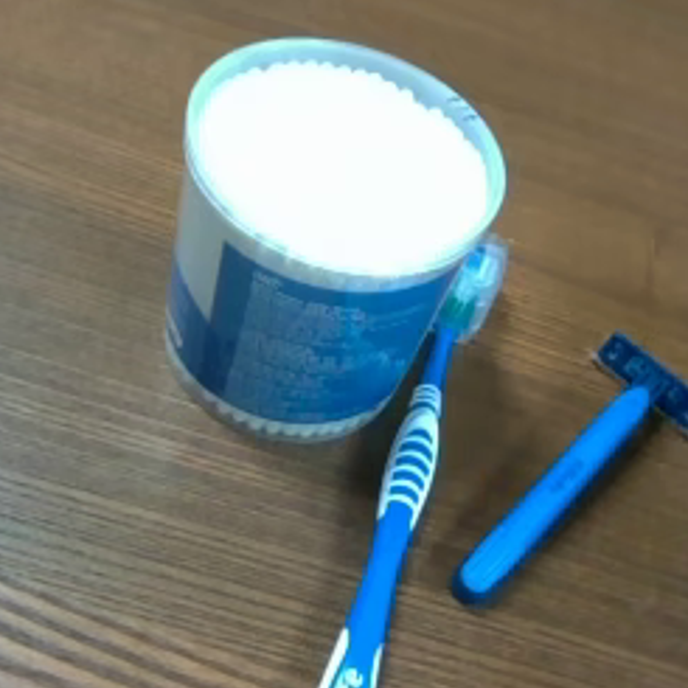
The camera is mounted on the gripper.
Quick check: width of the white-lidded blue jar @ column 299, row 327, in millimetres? 69 millimetres
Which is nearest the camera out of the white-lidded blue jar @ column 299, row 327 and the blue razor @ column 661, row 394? the white-lidded blue jar
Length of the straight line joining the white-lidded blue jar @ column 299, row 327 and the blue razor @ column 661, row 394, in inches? 5 inches
